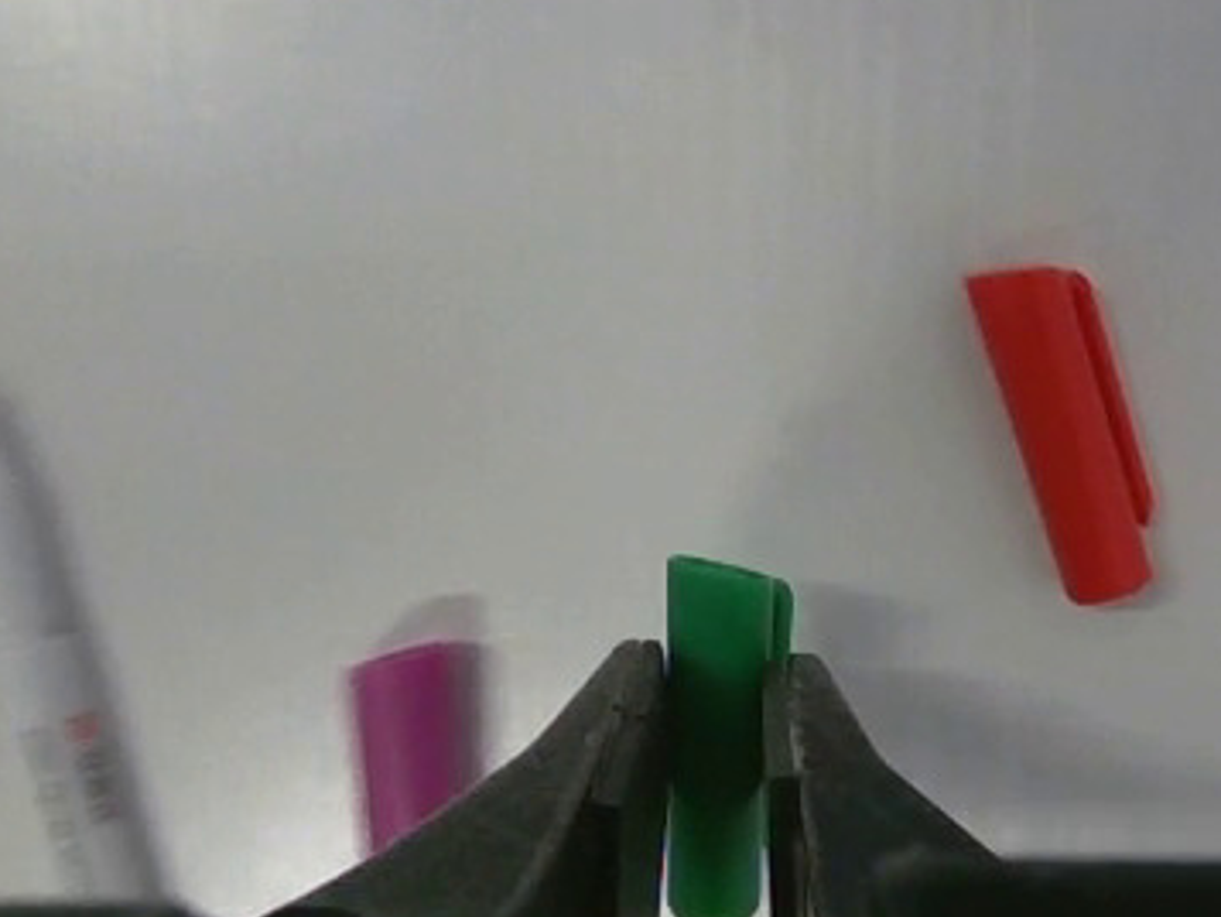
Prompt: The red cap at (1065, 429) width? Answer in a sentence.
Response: To grasp the red cap at (1065, 429), the gripper must open about 0.6 inches.

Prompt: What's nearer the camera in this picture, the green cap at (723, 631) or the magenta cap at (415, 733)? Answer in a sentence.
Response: Of the green cap at (723, 631) and the magenta cap at (415, 733), the one in front from the camera's view is the green cap.

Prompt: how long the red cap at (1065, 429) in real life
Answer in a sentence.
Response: Along its longest axis, the red cap at (1065, 429) measures 1.6 inches.

